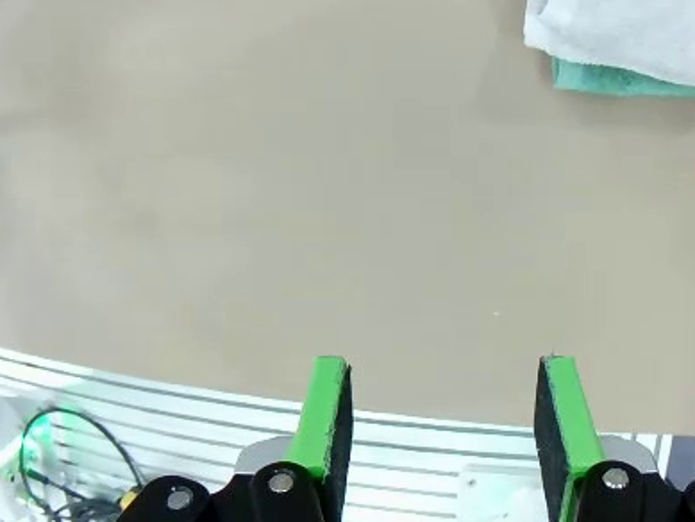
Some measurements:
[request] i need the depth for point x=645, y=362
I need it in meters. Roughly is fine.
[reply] Relative to the camera, point x=645, y=362 sits at a depth of 0.51 m.
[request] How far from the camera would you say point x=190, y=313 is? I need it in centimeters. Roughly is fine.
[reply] The depth of point x=190, y=313 is 61 cm.
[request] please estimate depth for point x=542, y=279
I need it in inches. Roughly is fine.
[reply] Looking through the camera, point x=542, y=279 is about 20 in away.
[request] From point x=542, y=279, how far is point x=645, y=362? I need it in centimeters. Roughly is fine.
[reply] As the crow flies, point x=542, y=279 to point x=645, y=362 is 12 cm.
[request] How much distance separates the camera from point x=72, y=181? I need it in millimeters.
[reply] From the viewpoint of this photo, point x=72, y=181 is 622 mm away.
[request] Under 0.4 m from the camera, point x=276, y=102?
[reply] nope
